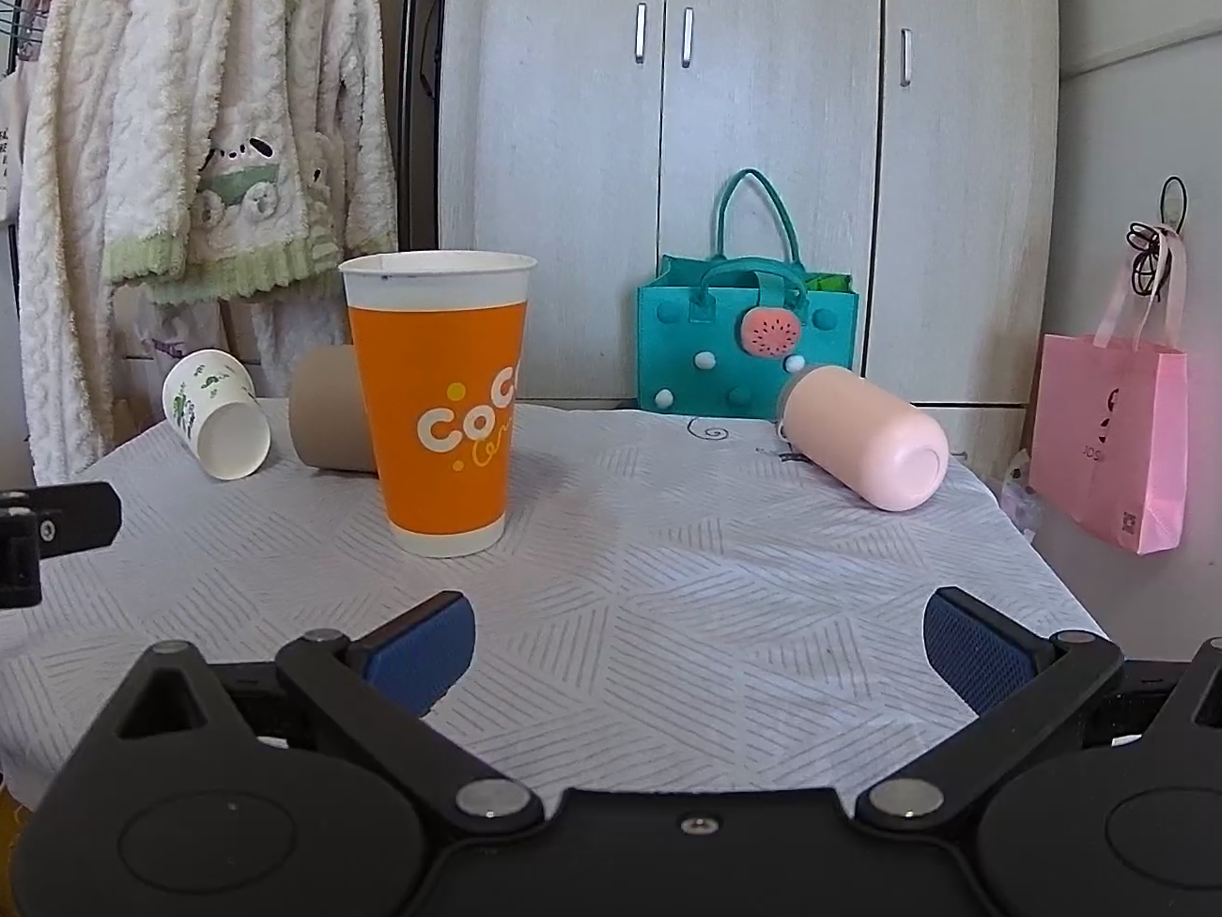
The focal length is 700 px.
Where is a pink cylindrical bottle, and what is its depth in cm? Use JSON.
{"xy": [866, 445], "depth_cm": 37.5}
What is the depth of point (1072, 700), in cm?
6.8
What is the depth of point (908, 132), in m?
1.029
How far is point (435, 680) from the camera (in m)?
0.107
